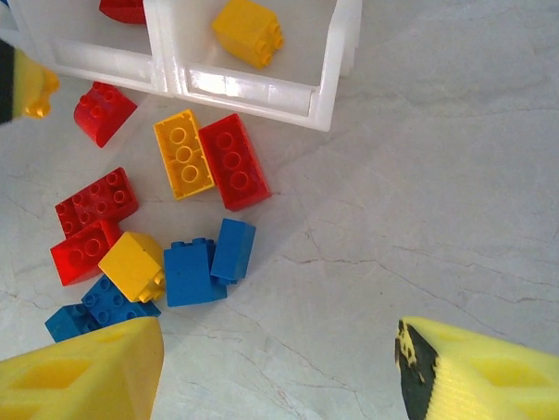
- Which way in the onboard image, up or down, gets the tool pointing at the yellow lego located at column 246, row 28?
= up
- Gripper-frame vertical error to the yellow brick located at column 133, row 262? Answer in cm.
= down: 7.8
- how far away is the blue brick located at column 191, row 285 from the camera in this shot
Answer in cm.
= 24.0
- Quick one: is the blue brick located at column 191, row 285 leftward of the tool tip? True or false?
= true
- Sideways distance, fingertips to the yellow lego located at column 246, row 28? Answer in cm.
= left: 2.1
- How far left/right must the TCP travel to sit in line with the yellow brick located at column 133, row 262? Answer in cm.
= left: 9.8
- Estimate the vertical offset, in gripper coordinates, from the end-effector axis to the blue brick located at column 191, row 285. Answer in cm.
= down: 8.4
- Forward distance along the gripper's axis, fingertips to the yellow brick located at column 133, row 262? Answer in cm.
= 13.7
